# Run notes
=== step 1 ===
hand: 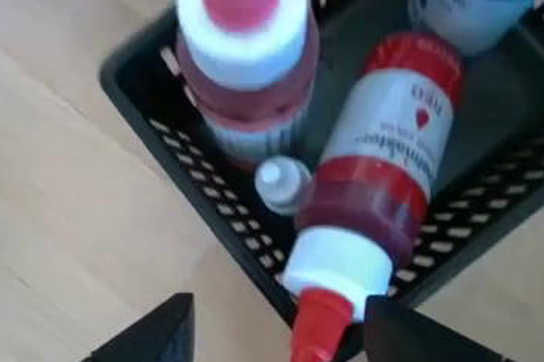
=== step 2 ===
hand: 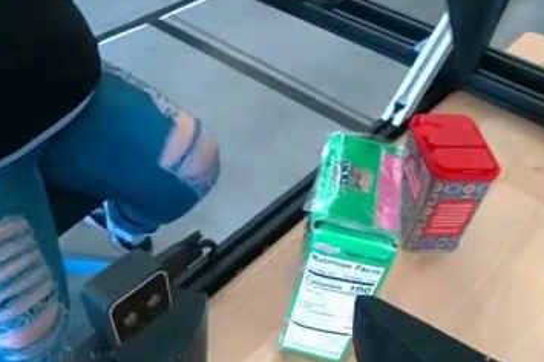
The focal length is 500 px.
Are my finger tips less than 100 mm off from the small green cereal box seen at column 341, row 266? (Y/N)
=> N.
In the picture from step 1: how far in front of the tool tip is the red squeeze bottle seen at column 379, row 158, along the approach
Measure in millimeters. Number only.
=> 43
